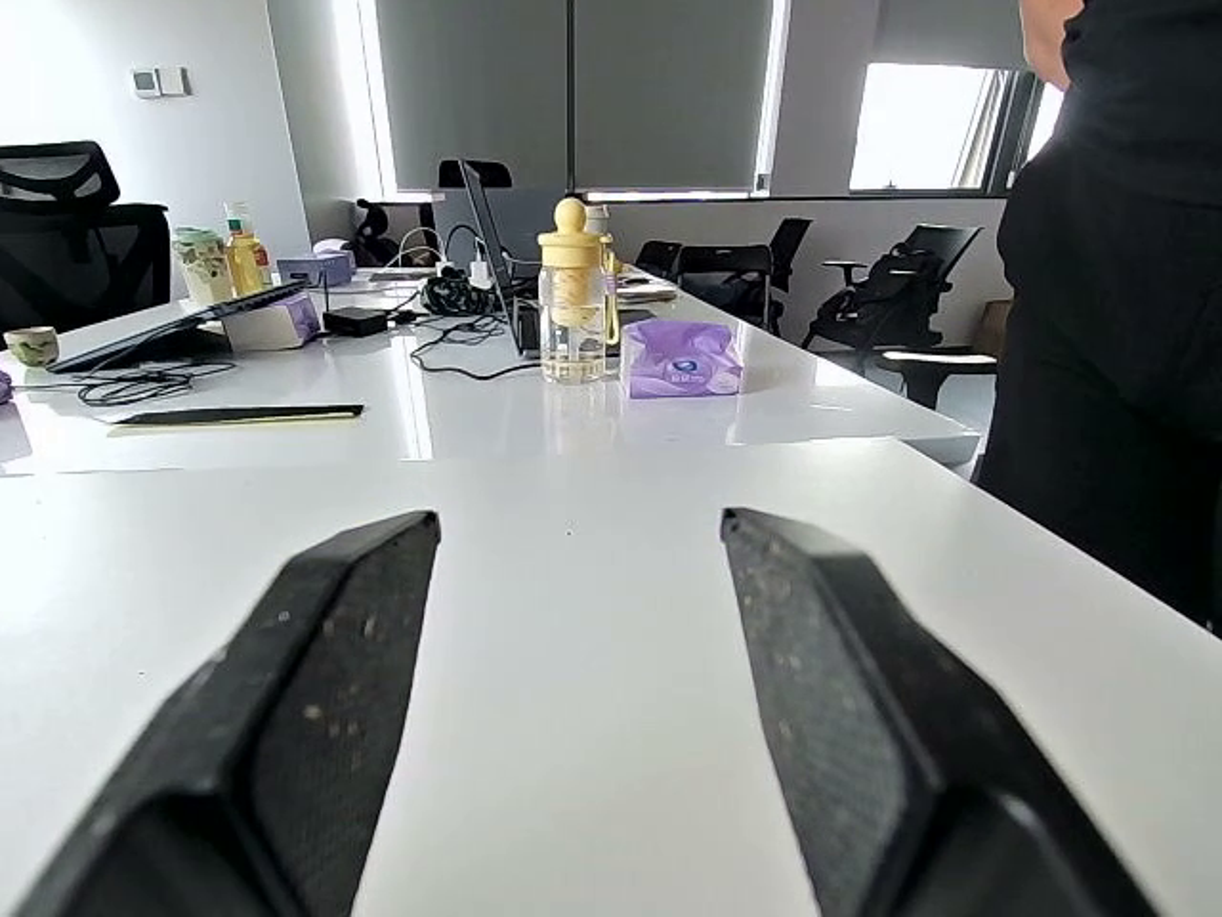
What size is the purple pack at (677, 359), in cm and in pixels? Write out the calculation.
Real span ≈ 12.3 cm
Edge pixels: (621, 359), (739, 359)
Span in the image = 739 - 621 = 118 px
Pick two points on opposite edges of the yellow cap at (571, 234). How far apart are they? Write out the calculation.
Real span ≈ 4.9 cm
Edge pixels: (545, 234), (592, 234)
Span in the image = 592 - 545 = 47 px
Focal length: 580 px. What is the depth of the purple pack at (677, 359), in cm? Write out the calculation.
Depth = focal length * real span / span in the image = 580 * 12.3 / 118 = 60.5 cm
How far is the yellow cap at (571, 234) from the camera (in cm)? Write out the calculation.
Depth = focal length * real span / span in the image = 580 * 4.9 / 47 = 60.5 cm
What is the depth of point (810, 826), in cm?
6.9
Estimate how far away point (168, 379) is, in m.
0.674
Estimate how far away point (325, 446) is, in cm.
49.2
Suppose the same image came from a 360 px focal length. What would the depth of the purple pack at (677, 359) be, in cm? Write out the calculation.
Depth = focal length * real span / span in the image = 360 * 12.3 / 118 = 37.5 cm
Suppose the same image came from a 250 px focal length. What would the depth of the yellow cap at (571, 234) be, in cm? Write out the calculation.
Depth = focal length * real span / span in the image = 250 * 4.9 / 47 = 26.1 cm
